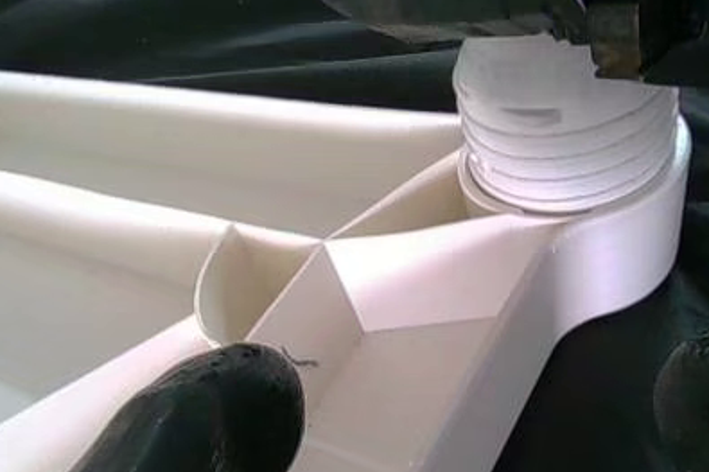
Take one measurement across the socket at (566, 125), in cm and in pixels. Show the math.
True span ≈ 5.5 cm
Opposite edges: (462, 125), (679, 125)
Apparent span = 679 − 462 = 217 px
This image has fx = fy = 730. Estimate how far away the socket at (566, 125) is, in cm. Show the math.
Distance from the camera = focal length × true span / apparent span = 730 × 5.5 / 217 = 18.5 cm
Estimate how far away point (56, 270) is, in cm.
27.1
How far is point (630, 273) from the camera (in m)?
0.202
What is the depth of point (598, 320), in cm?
21.3
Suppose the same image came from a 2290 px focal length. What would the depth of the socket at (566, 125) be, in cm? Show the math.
Distance from the camera = focal length × true span / apparent span = 2290 × 5.5 / 217 = 58.0 cm
